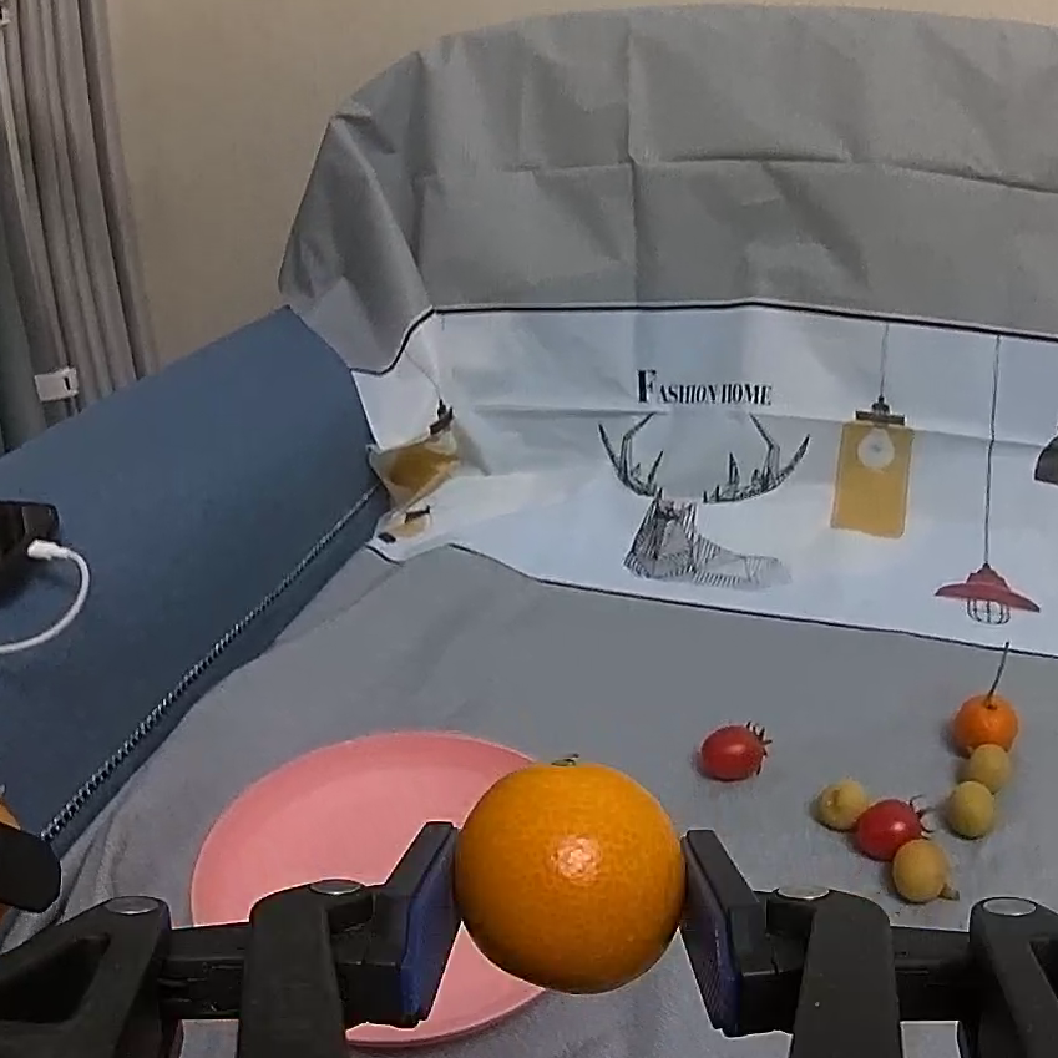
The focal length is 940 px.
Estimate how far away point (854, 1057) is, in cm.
6.6
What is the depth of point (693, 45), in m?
0.664
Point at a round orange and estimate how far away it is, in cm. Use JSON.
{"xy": [570, 861], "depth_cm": 12.1}
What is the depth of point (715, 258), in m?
0.714
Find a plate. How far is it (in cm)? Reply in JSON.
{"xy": [342, 810], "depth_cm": 47.0}
